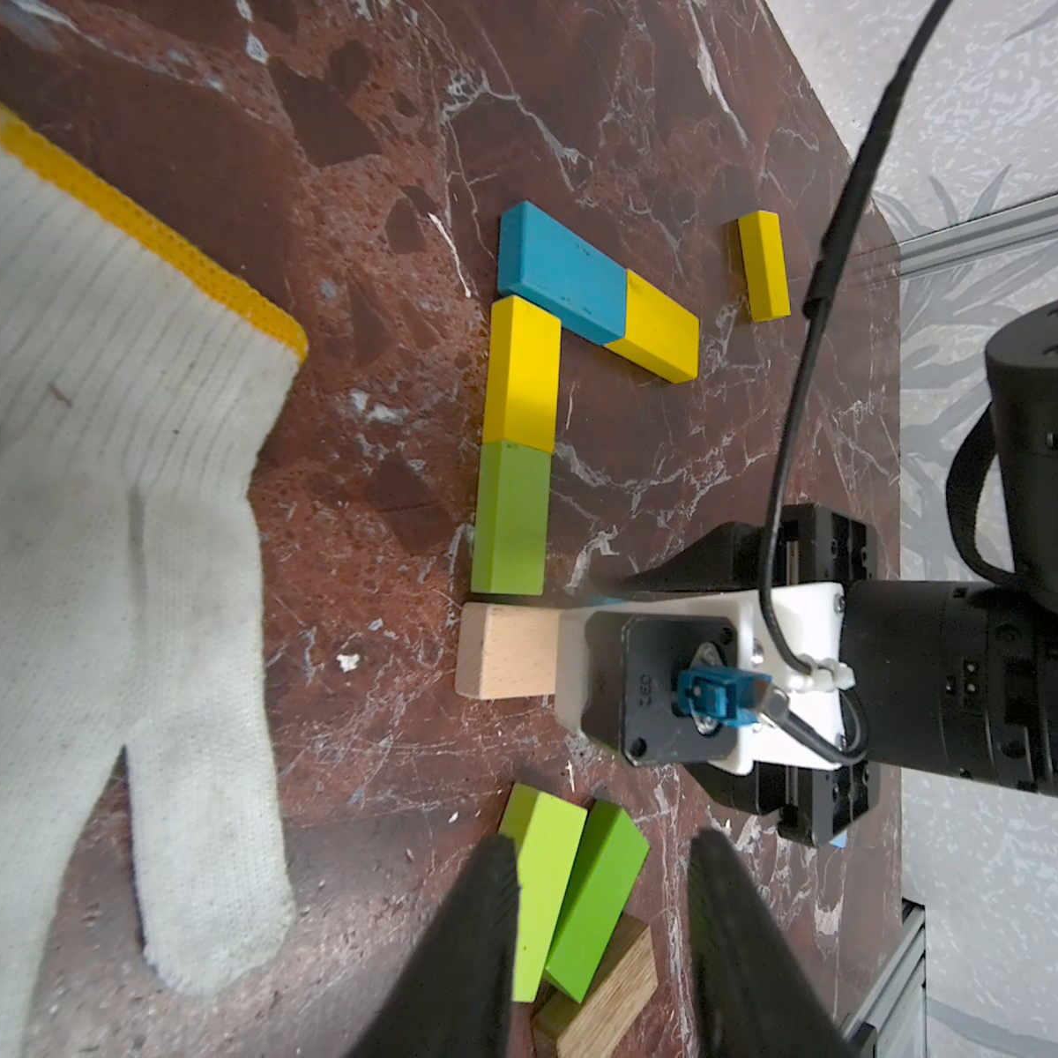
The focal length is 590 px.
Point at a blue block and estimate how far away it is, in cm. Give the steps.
Position in the image: (551, 266)
Opposite edges: (500, 237), (625, 324)
Span in pixels = √((625 - 500)² + (324 - 237)²) = 152 px
Physical span ≈ 6.2 cm
Depth = focal length × physical span / span in pixels = 590 × 6.2 / 152 = 24.1 cm
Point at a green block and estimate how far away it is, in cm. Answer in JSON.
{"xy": [610, 846], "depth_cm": 23.9}
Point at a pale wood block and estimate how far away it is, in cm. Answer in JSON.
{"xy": [510, 637], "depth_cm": 20.3}
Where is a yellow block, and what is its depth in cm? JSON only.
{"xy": [663, 332], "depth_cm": 28.0}
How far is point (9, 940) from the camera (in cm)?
11.5
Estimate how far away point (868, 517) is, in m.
0.573
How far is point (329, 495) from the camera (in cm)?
17.1
